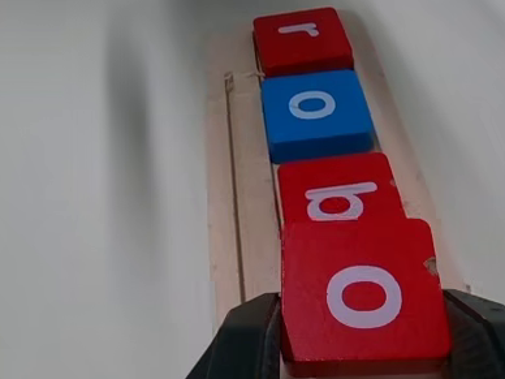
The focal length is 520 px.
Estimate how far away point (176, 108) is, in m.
0.181
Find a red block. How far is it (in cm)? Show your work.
Position in the image: (303, 42)
Endpoints: (256, 46), (347, 37)
Size in the image = √((347 − 256)² + (46 − 37)²) = 91 px
True size ≈ 2.9 cm
Depth = focal length × true size / size in the image = 520 × 2.9 / 91 = 16.6 cm
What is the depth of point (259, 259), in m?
0.130
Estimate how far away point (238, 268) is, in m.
0.130
